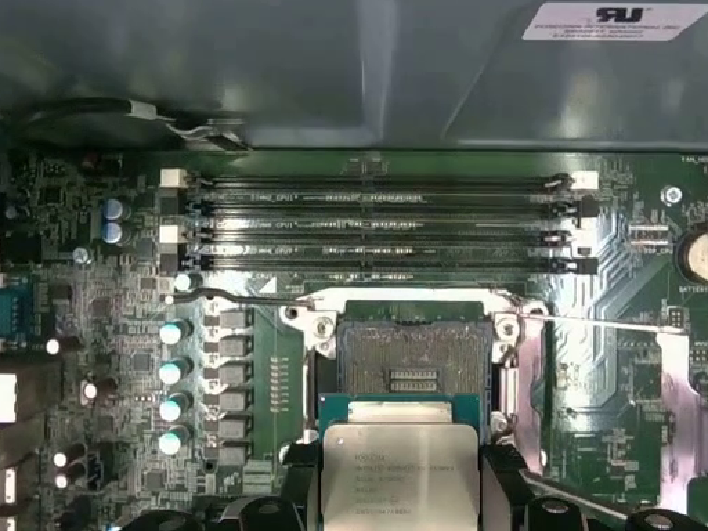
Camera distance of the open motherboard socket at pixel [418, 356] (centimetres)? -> 20.9 cm.
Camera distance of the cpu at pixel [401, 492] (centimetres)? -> 14.5 cm.
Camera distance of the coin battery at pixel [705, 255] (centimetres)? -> 20.2 cm.
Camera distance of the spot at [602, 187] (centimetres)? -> 20.9 cm.
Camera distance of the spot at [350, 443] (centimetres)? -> 14.6 cm.
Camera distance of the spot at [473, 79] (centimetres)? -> 13.4 cm.
